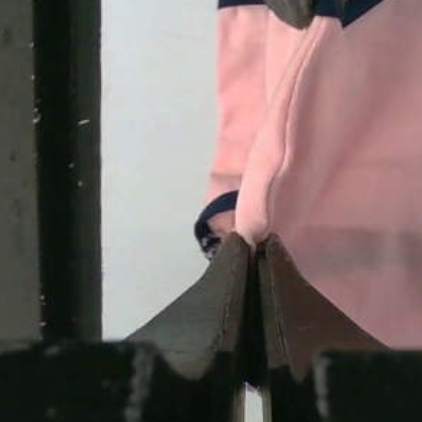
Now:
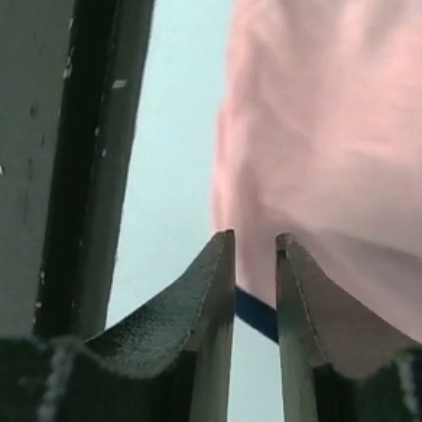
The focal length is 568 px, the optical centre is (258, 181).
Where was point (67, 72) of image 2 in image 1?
[36, 119]
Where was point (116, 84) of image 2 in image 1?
[81, 122]
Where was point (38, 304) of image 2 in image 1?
[42, 323]
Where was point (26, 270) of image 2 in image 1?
[28, 295]
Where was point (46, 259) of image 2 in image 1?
[44, 282]
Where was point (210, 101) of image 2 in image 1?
[159, 128]
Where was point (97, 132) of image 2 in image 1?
[72, 165]
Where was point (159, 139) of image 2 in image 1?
[122, 165]
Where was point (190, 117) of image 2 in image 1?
[145, 144]
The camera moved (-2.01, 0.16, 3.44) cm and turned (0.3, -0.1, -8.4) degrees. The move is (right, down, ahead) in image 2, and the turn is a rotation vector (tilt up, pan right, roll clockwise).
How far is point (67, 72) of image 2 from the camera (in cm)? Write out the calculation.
Same point in image 1: (36, 119)
Lens distortion: small
With the camera's turn undone = (36, 119) rotated by (-0.3, 0.1, 8.4) degrees = (48, 90)
Disparity in x = 48 - 67 = -19 px
Pixels from centre = 48 - 258 = -210 px
Depth = (focal length · move right - pixels from centre · move ahead) / disparity = (568 · (-2.01) - (-210) · 3.44) / (-19) = (-1141.68 - (-722.4)) / (-19) = -419.28 / (-19) = 22.1 cm
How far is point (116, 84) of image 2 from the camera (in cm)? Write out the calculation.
Same point in image 1: (81, 122)
Lens distortion: small
With the camera's turn undone = (81, 122) rotated by (-0.3, 0.1, 8.4) degrees = (92, 100)
Disparity in x = 92 - 116 = -24 px
Pixels from centre = 92 - 258 = -166 px
Depth = (focal length · move right - pixels from centre · move ahead) / disparity = (568 · (-2.01) - (-166) · 3.44) / (-24) = (-1141.68 - (-571.04)) / (-24) = -570.64 / (-24) = 23.8 cm
